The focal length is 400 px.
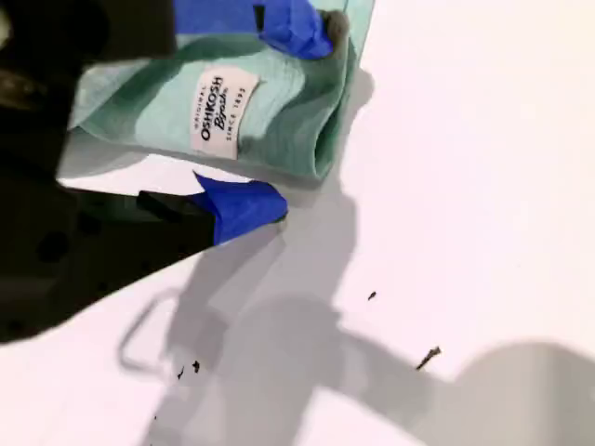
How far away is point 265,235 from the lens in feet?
0.394

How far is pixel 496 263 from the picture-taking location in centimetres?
8.9

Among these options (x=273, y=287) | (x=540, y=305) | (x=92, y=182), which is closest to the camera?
(x=540, y=305)

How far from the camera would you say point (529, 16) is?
3.68 inches

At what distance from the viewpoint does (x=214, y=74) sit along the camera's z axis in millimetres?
110

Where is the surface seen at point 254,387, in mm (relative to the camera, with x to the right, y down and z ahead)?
(-18, 54, 114)

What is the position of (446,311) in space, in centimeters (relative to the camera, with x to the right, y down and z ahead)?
(2.9, 2.4, 9.2)

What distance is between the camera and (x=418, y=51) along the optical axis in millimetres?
105

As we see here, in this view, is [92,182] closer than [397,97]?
No

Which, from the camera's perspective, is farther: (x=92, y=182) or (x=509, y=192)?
(x=92, y=182)

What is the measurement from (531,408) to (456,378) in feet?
0.048

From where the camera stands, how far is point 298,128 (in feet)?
0.332

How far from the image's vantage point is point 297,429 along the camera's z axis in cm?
10.5

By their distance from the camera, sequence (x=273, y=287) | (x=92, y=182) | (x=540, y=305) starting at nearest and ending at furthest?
(x=540, y=305), (x=273, y=287), (x=92, y=182)

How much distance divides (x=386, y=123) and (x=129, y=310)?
0.370 feet

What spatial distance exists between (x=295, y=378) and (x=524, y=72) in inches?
3.93

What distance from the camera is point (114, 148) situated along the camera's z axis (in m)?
0.156

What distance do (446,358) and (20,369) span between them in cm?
17.3

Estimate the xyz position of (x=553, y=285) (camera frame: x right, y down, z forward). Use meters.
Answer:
(0.048, 0.016, 0.083)

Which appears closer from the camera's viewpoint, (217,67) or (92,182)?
(217,67)

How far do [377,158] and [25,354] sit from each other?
0.170m

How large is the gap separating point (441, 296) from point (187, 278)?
82 mm

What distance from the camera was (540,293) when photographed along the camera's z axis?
0.084 m
